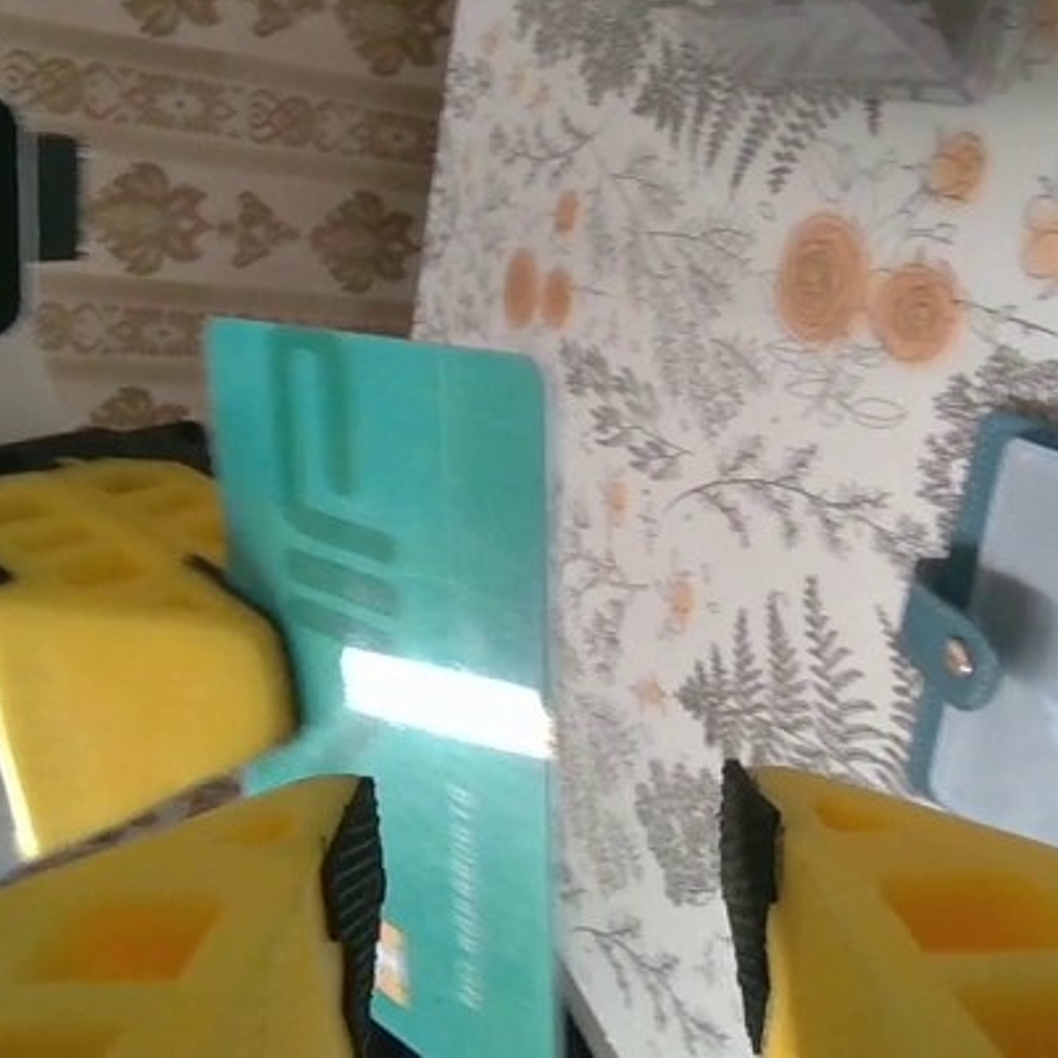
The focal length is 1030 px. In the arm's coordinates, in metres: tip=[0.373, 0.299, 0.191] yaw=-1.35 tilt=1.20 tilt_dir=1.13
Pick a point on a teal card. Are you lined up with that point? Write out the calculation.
Teal card: pixel (382, 477)
Where the gripper would land, going straight down: (563, 815)
Error right in the image ~ -0.012 m
Error up in the image ~ 0.031 m
Image right, in the arm's axes = (cos(yaw), sin(yaw)) = (cos(-1.35), sin(-1.35)) = (0.219, -0.976)
Image up, in the arm's axes = (-sin(yaw), cos(yaw)) = (0.976, 0.219)
Move = error right * image right + error up * image up = -0.012 * (0.219, -0.976) + 0.031 * (0.976, 0.219) = (0.028, 0.019) m
Target = tip + move = (0.373, 0.299) + (0.028, 0.019) = (0.401, 0.318) m
Distance to move = sqrt(0.028**2 + 0.019**2) = 0.034 m
Lined up (within 0.02 m)? 0.034 >= 0.02, so no
